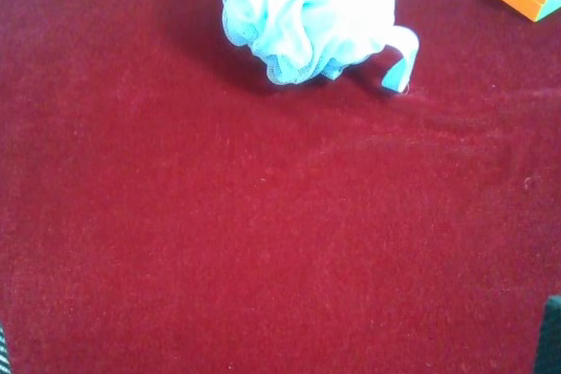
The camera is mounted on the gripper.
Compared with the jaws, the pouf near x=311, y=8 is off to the right.
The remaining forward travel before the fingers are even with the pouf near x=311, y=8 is 14.4 inches.
